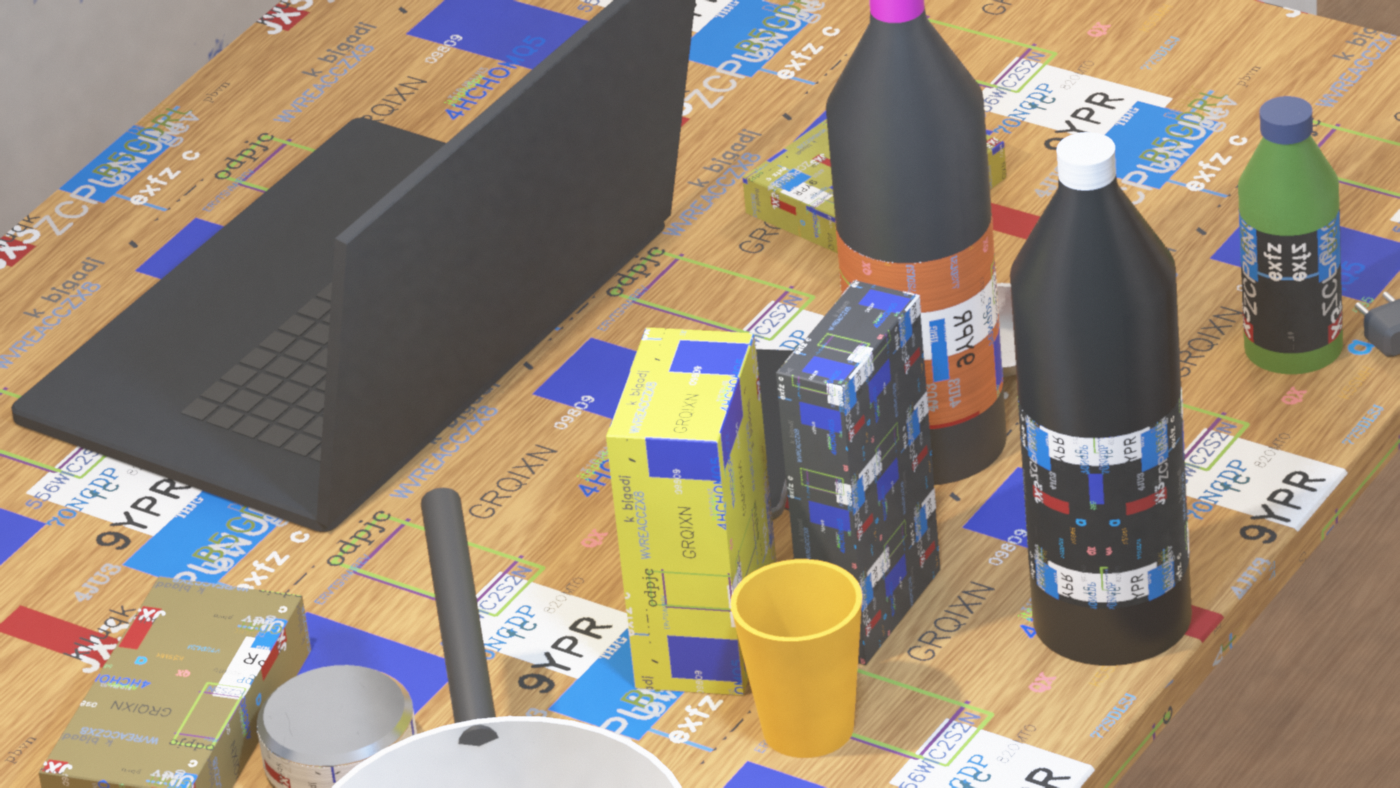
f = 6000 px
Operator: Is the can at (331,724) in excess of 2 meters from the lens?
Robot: yes
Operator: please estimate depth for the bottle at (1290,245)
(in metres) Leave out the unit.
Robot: 3.4
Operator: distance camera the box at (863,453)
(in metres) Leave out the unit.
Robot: 3.2
